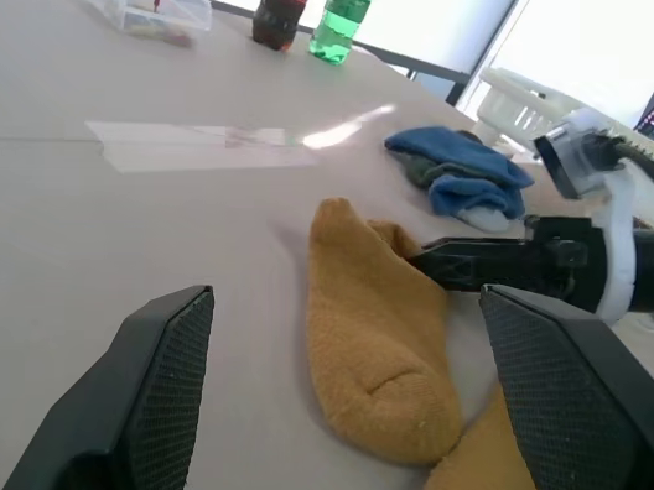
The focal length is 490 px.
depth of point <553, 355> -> 7.8 centimeters
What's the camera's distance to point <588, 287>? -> 26.1 centimeters
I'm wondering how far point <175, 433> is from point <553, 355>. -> 6.0 centimeters
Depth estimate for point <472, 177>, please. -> 46.2 centimeters
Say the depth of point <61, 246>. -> 20.9 centimeters
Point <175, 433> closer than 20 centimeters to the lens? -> yes
